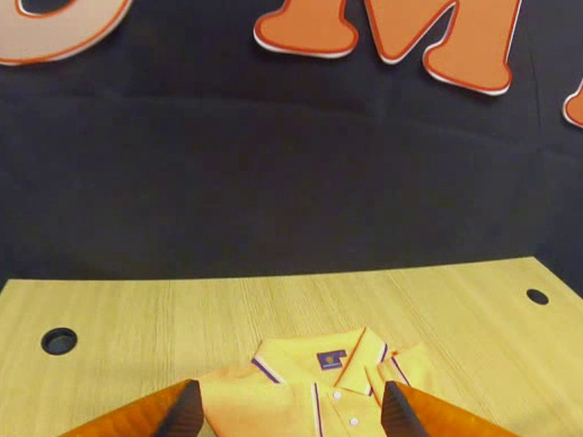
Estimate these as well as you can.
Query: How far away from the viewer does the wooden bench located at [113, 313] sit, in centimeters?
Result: The camera is 48.9 centimeters from the wooden bench located at [113, 313].
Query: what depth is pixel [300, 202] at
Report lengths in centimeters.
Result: The depth is 53.2 centimeters.
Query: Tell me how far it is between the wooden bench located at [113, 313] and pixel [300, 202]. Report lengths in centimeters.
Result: Just about 34.8 centimeters.
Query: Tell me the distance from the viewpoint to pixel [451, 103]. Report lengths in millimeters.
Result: About 467 millimeters from the camera.
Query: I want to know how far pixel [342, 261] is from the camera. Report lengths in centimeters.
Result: Close to 63.4 centimeters.
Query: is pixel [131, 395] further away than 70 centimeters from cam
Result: no
